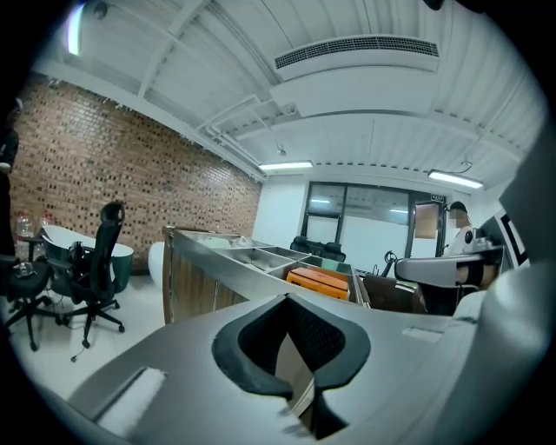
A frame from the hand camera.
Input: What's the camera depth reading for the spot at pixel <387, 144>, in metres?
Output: 1.59 m
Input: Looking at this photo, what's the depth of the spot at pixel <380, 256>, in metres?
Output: 2.40 m
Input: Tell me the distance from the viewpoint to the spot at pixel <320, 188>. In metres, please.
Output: 3.20 m
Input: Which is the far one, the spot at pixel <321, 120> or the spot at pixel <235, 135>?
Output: the spot at pixel <235, 135>
